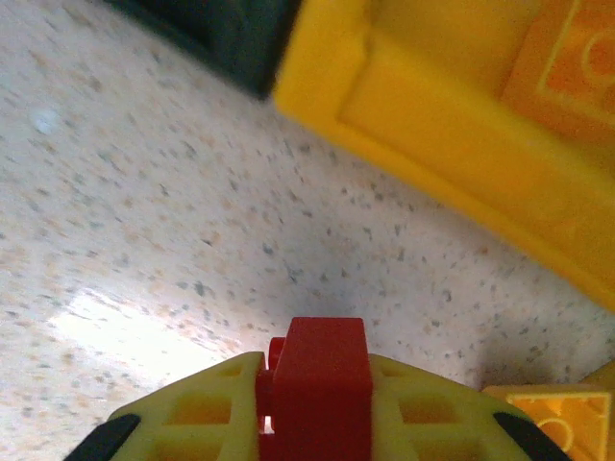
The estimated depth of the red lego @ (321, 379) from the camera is 7.2cm.
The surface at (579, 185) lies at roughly 8.1cm from the camera.
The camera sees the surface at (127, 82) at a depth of 11.8cm.
